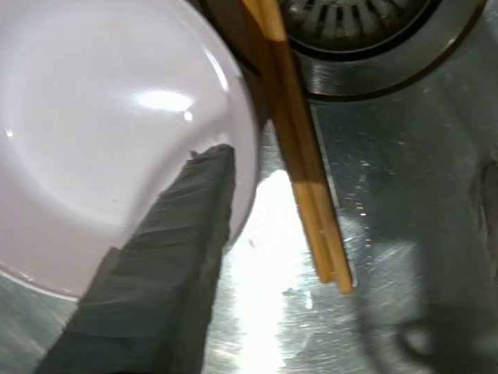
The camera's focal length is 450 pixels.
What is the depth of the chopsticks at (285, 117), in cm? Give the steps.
True span ≈ 1.5 cm
Edges: (273, 121), (308, 111)
Span in pixels = √((308 − 273)² + (121 − 111)²) = 36 px
Depth = focal length × true span ÷ span in pixels = 450 × 1.5 ÷ 36 = 18.8 cm
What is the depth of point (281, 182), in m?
0.205
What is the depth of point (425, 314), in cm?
22.8
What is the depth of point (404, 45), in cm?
18.4
